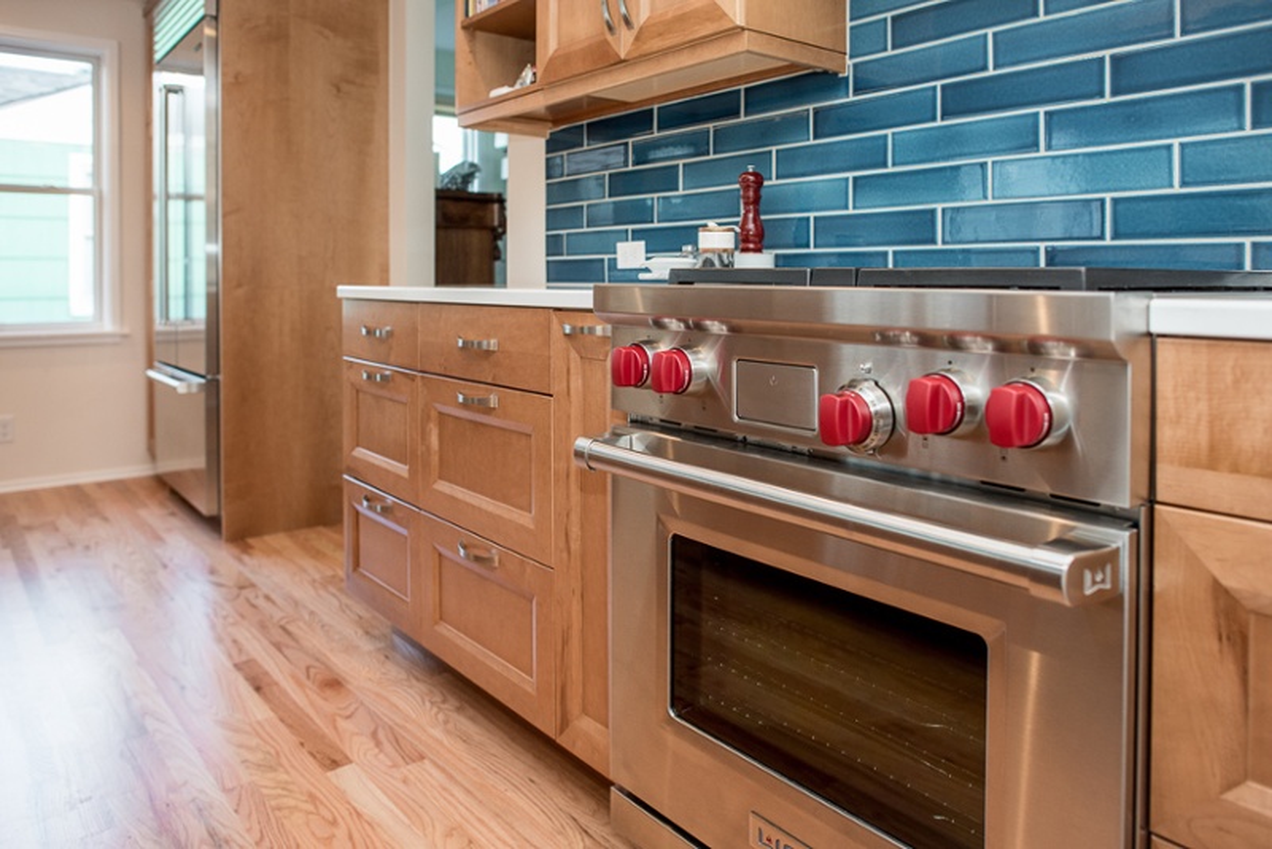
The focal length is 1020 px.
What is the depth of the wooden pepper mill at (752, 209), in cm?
194.9
